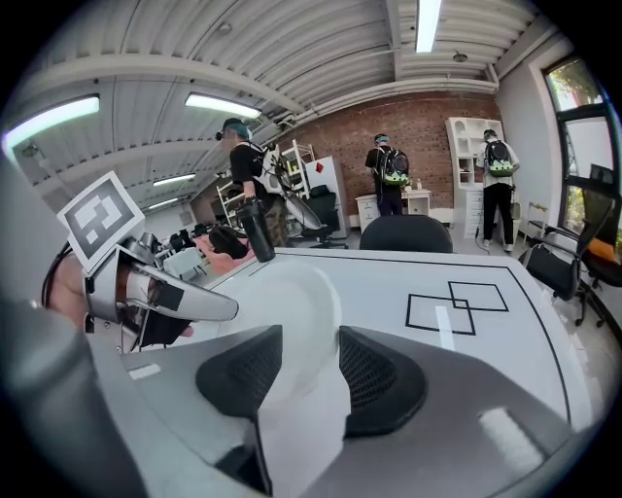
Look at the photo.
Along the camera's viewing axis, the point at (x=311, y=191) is 248.6 centimetres out.
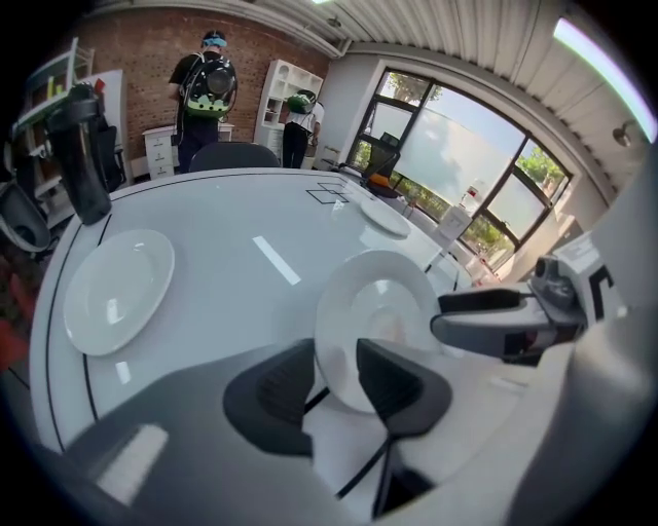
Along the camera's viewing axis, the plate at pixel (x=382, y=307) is 13.0 centimetres out.
